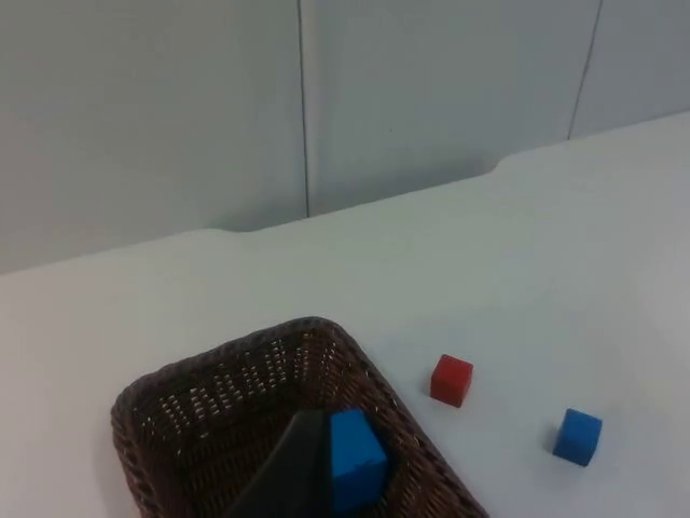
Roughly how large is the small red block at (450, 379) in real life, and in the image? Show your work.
Real size ≈ 3.9 cm
Edges: (442, 402), (458, 359)
Size in pixels = √((458 − 442)² + (402 − 359)²) = 46 px
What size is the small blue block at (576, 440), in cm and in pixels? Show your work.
Real size ≈ 3.8 cm
Edges: (570, 460), (586, 414)
Size in pixels = √((586 − 570)² + (460 − 414)²) = 49 px
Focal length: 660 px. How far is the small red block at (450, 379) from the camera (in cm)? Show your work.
Distance = focal length × real size ÷ size in pixels = 660 × 3.9 ÷ 46 = 56.0 cm
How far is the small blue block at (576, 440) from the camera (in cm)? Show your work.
Distance = focal length × real size ÷ size in pixels = 660 × 3.8 ÷ 49 = 51.2 cm
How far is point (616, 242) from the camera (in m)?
0.770
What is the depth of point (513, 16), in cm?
78.3
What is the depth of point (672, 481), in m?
0.520
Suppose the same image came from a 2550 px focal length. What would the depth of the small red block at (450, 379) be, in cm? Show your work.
Distance = focal length × real size ÷ size in pixels = 2550 × 3.9 ÷ 46 = 216.2 cm
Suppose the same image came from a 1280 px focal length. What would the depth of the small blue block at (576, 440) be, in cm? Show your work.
Distance = focal length × real size ÷ size in pixels = 1280 × 3.8 ÷ 49 = 99.3 cm
